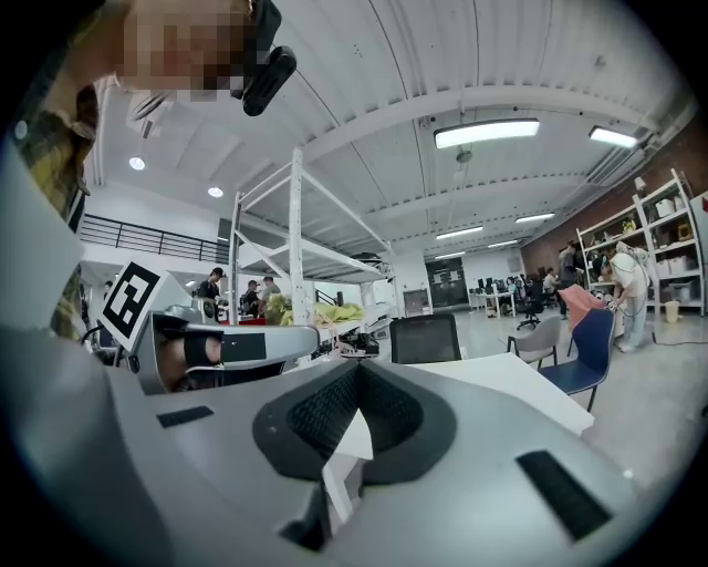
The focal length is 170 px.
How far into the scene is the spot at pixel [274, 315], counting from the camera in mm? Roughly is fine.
Approximately 1107 millimetres.
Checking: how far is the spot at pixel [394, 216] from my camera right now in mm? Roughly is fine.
Approximately 3366 millimetres.
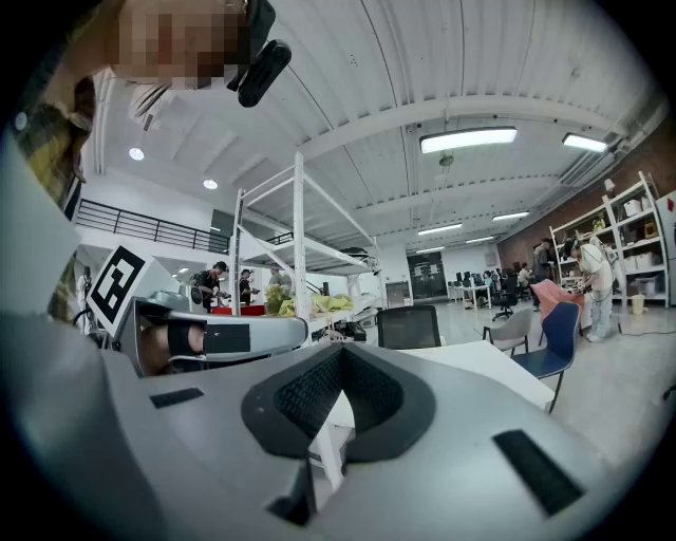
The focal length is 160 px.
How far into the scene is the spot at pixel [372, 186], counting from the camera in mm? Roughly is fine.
Approximately 2797 millimetres.
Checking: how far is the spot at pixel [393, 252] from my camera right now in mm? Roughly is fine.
Approximately 5298 millimetres.
